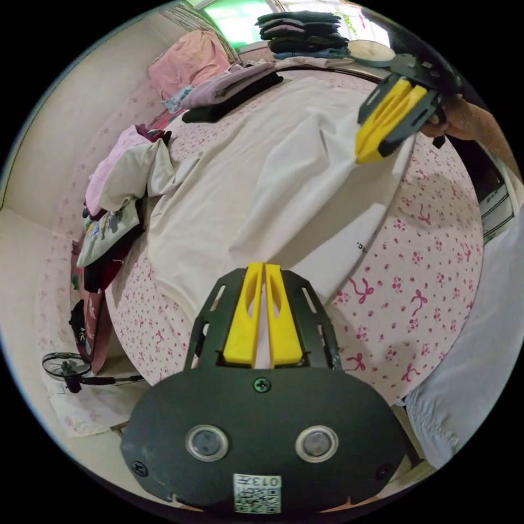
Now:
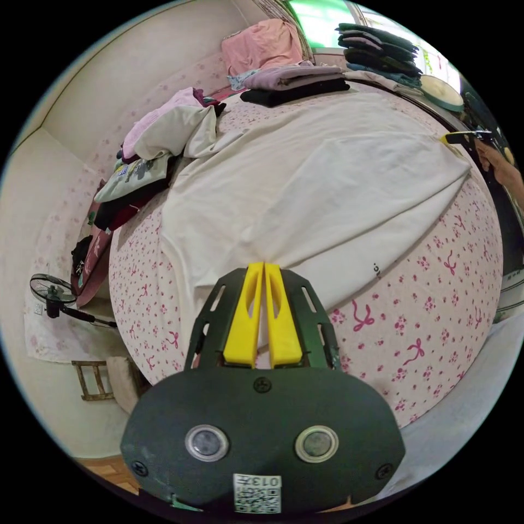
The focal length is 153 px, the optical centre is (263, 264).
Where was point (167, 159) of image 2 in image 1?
[134, 204]
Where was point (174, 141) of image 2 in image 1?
[135, 184]
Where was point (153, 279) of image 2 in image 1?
[164, 323]
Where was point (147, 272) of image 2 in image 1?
[155, 318]
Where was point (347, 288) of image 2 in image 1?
[342, 271]
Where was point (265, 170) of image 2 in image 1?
[232, 188]
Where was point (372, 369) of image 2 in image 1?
[387, 329]
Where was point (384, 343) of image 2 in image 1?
[389, 304]
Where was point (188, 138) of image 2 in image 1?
[148, 178]
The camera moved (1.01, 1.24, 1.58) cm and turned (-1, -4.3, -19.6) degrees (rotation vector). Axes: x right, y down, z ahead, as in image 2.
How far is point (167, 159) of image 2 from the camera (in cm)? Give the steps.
Same point in image 1: (134, 204)
Lens distortion: too large to triangulate
Estimated depth ≈ 27.3 cm
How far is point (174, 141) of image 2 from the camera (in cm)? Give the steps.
Same point in image 1: (135, 184)
Lens distortion: too large to triangulate
Estimated depth ≈ 26.0 cm
